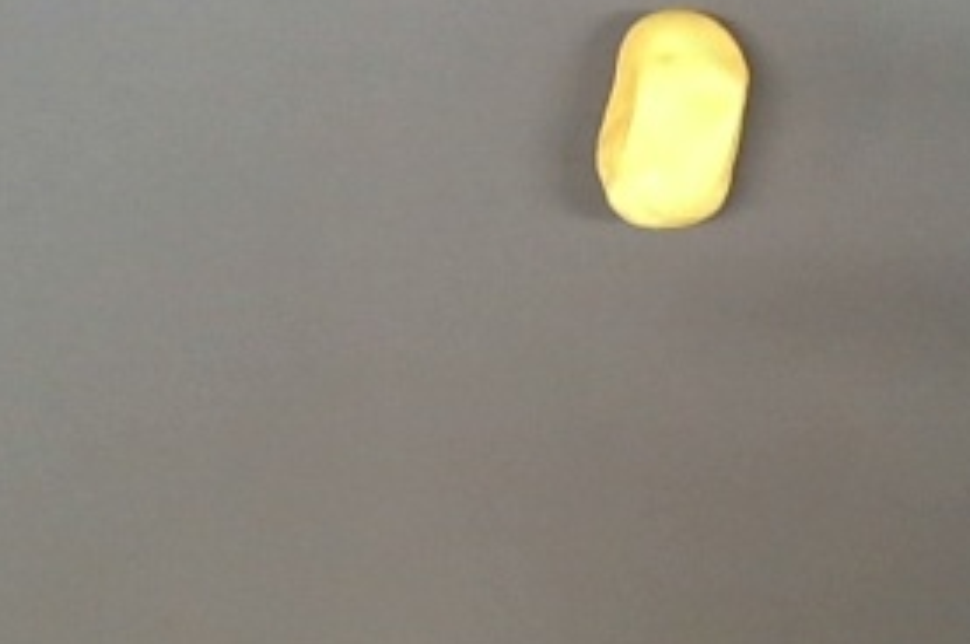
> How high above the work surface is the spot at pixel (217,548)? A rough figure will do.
0 inches.
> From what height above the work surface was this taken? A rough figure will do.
23 inches.
